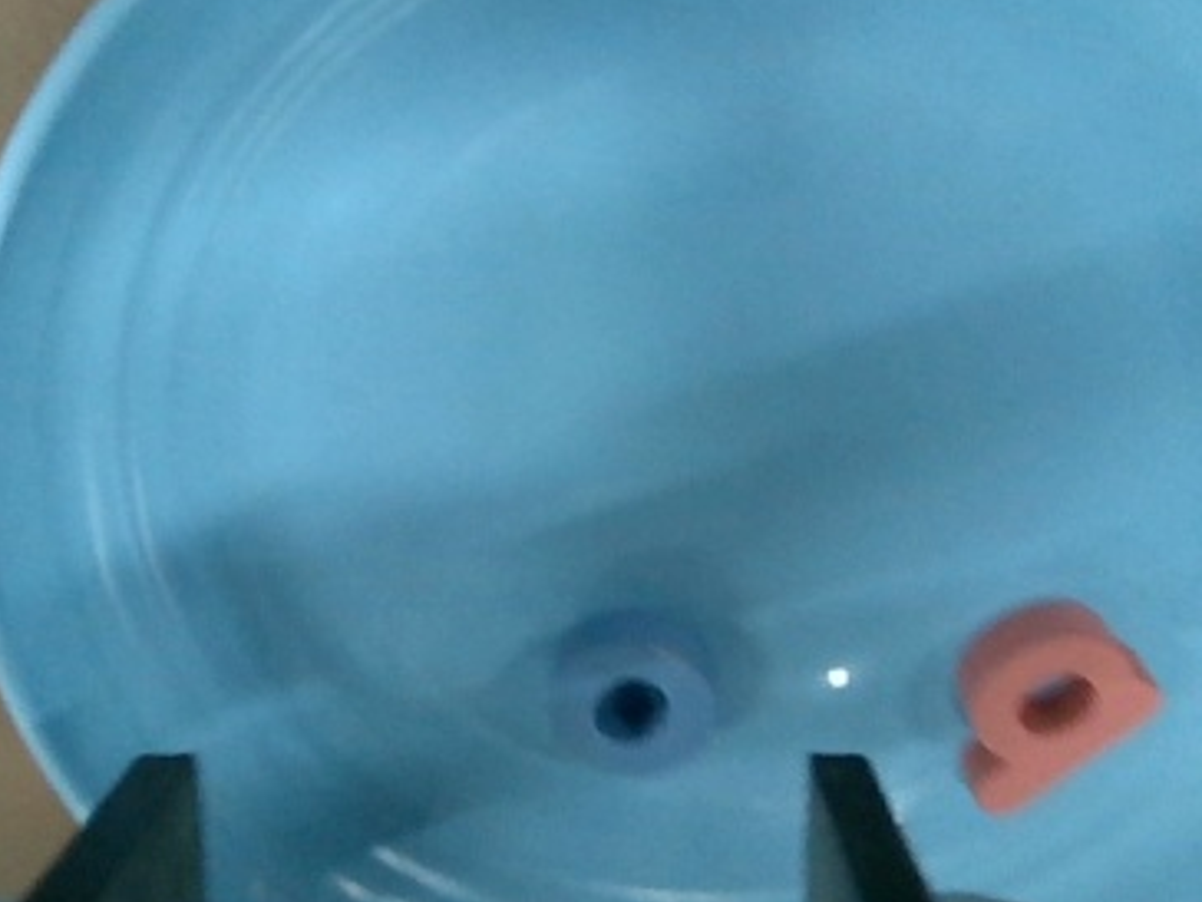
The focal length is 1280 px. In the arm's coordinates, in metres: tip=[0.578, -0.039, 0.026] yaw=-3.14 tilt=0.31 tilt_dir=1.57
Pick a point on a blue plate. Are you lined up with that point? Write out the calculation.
Blue plate: pixel (754, 186)
Where the gripper would land: (513, 683)
Error right in the image ≈ 0.033 m
Error up in the image ≈ 0.074 m
Image right, in the arm's axes = (cos(yaw), sin(yaw)) = (cos(-3.14), sin(-3.14)) = (-1.000, -0.002)
Image up, in the arm's axes = (-sin(yaw), cos(yaw)) = (0.002, -1.000)
Move = error right × image right + error up × image up = 0.033 × (-1.000, -0.002) + 0.074 × (0.002, -1.000) = (-0.033, -0.074) m
Target = tip + move = (0.578, -0.039) + (-0.033, -0.074) = (0.545, -0.113) m
Distance to move = √((-0.033)² + (-0.074)²) = 0.081 m
Lined up (within 0.02 m)? 0.081 ≥ 0.02, so no
